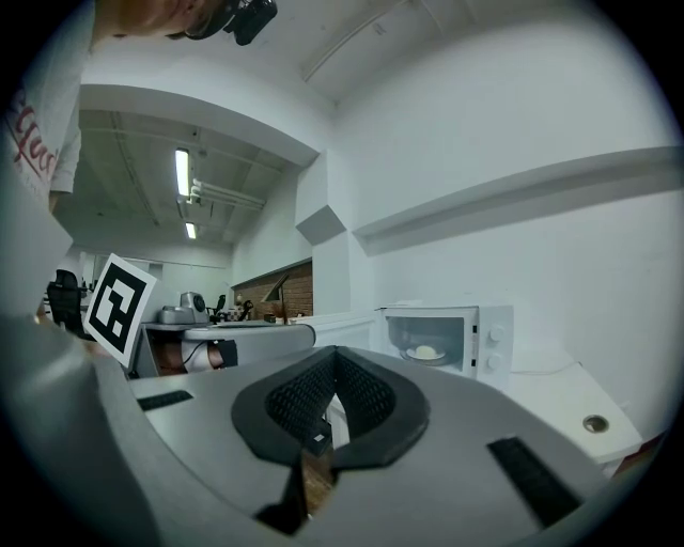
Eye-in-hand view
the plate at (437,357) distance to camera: 50 centimetres.
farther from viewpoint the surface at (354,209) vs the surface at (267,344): The surface at (354,209).
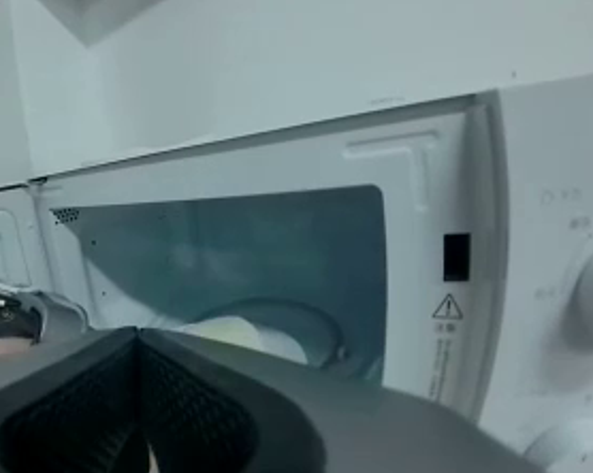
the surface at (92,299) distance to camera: 31 centimetres.
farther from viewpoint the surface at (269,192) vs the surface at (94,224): The surface at (94,224).
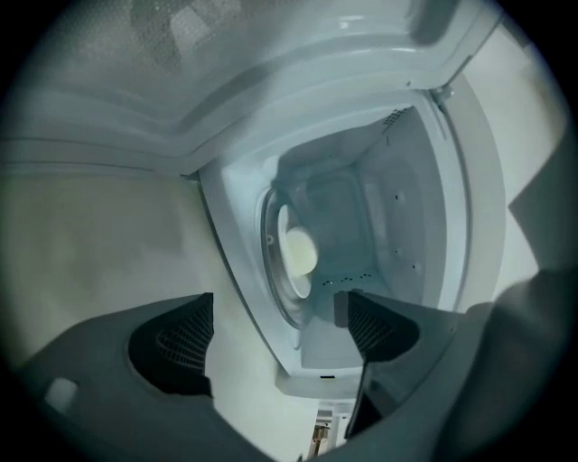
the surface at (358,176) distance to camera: 29 centimetres.
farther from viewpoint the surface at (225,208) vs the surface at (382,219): The surface at (382,219).
